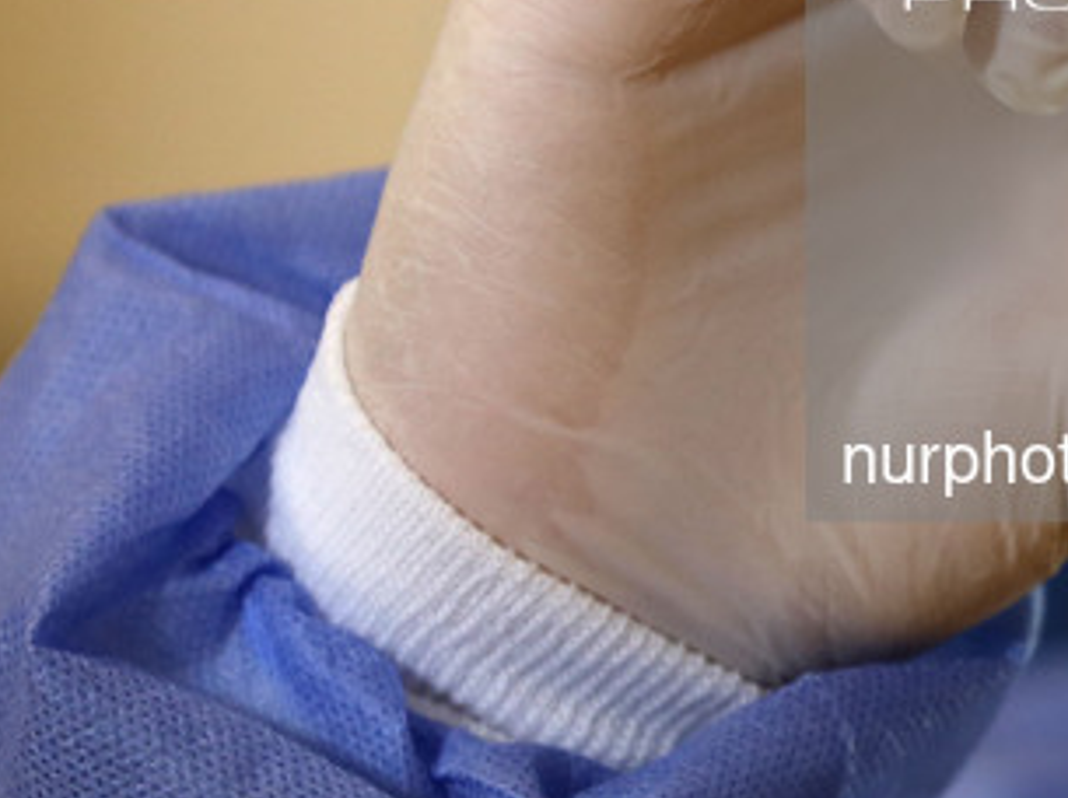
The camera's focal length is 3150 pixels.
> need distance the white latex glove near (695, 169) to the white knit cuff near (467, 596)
Somewhere around 2.2 inches.
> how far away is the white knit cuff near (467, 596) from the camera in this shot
The camera is 14.2 inches from the white knit cuff near (467, 596).
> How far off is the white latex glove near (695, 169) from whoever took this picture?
Around 14.3 inches.
